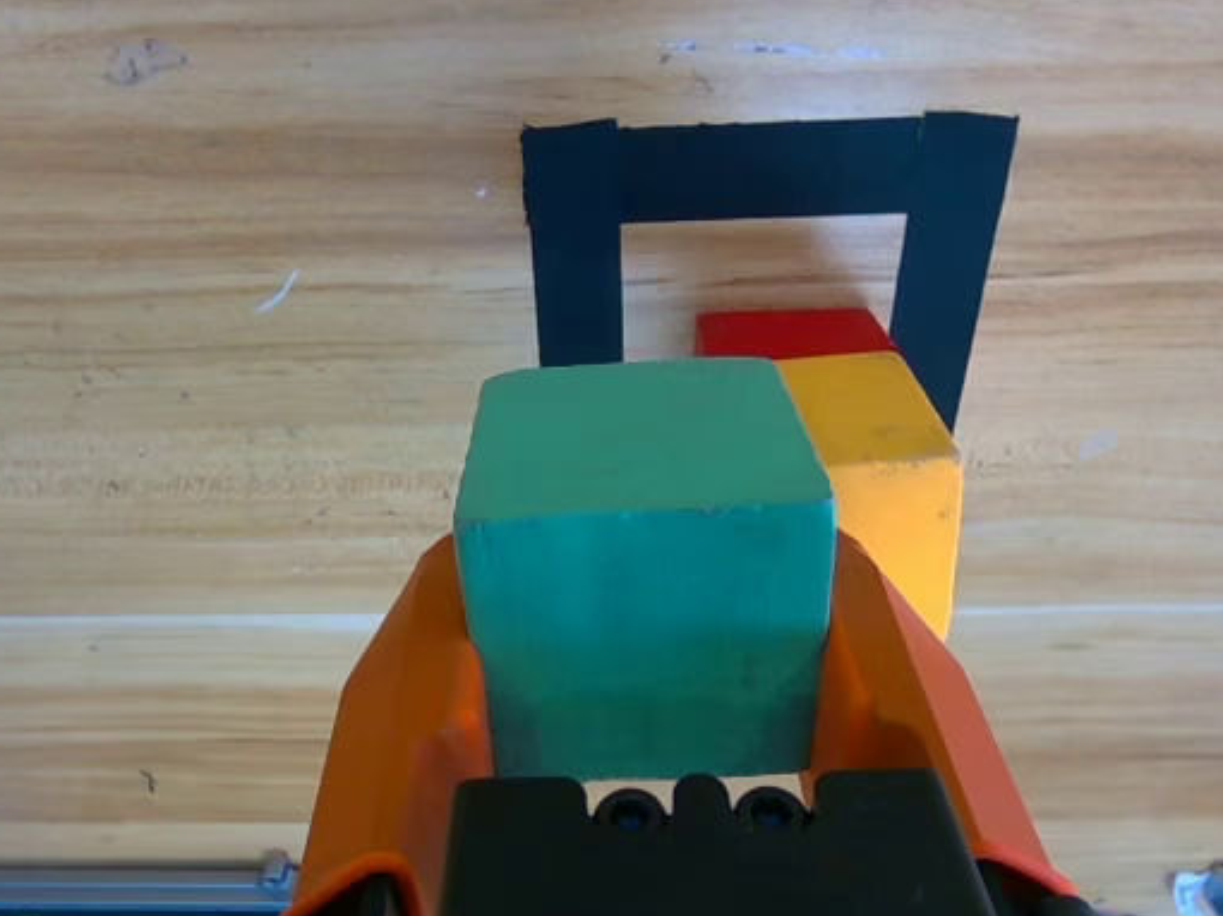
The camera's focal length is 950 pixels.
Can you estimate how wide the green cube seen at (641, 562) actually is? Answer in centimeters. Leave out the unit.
4.2
